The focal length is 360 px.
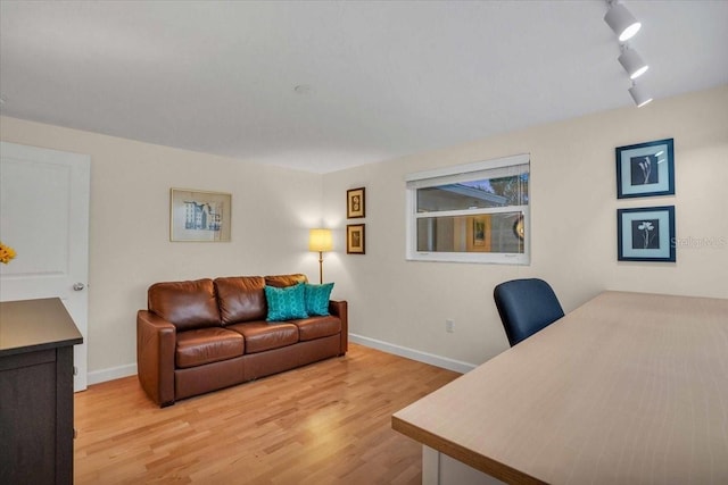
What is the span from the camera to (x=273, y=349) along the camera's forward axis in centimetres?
323

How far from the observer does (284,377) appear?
3229 mm

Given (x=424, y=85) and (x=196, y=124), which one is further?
(x=196, y=124)

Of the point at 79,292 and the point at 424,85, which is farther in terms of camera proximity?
the point at 79,292

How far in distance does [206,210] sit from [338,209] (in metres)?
1.58

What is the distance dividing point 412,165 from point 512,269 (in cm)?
151

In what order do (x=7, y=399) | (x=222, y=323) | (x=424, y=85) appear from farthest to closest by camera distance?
1. (x=222, y=323)
2. (x=424, y=85)
3. (x=7, y=399)

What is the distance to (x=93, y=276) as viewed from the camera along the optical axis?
3.11 m

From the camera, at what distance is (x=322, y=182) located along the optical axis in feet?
15.9

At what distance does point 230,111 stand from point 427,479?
8.65ft

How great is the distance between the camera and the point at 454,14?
152 centimetres

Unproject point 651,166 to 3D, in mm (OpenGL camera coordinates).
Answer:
(1924, 510, -2391)

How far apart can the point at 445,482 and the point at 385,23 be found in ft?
5.56

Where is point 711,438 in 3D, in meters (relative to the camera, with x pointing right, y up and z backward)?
(0.58, -0.33, -0.60)

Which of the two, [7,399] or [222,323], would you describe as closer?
[7,399]

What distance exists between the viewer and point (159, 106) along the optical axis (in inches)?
98.9

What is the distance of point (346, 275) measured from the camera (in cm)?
452

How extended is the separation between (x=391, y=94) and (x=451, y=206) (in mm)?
1568

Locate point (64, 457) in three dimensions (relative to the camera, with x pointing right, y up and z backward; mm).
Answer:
(-1031, -739, -1228)

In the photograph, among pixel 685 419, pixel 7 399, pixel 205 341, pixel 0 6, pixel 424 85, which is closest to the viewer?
pixel 685 419

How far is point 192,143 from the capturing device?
3.40 meters

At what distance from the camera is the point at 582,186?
268 centimetres

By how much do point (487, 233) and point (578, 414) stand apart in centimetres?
275
